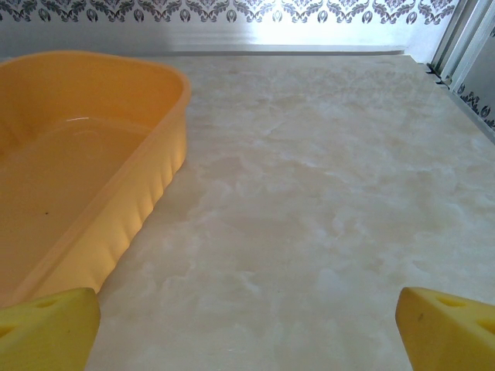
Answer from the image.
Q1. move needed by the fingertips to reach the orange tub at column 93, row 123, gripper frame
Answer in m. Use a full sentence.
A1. Relative to the jaws and in their own frame, the orange tub is 0.145 meters to the left, 0.004 meters up and 0.216 meters forward.

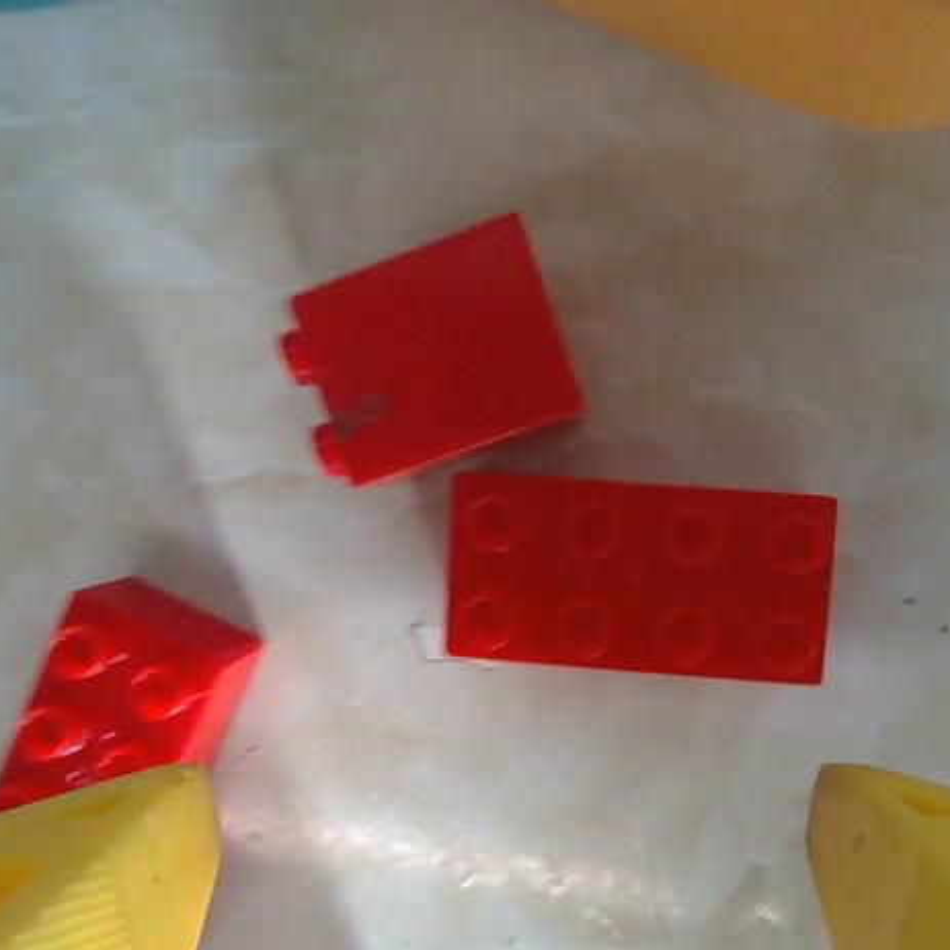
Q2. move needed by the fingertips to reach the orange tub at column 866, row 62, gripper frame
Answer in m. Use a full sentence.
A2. Relative to the jaws and in their own frame, the orange tub is 0.050 meters to the right, 0.079 meters up and 0.060 meters forward.

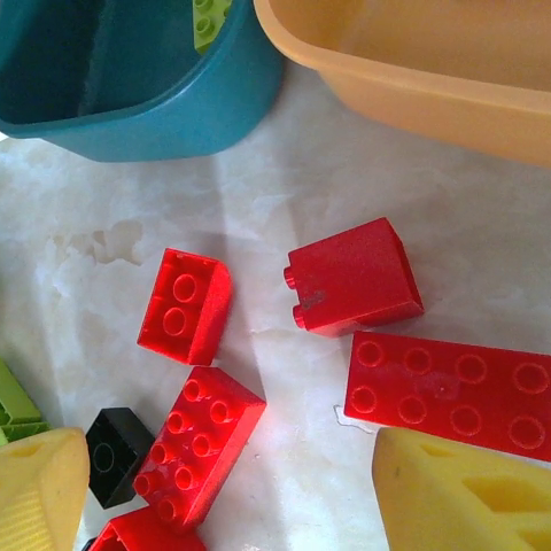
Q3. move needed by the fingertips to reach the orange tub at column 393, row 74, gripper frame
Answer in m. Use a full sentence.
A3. Relative to the jaws and in their own frame, the orange tub is 0.047 meters to the right, 0.070 meters up and 0.074 meters forward.

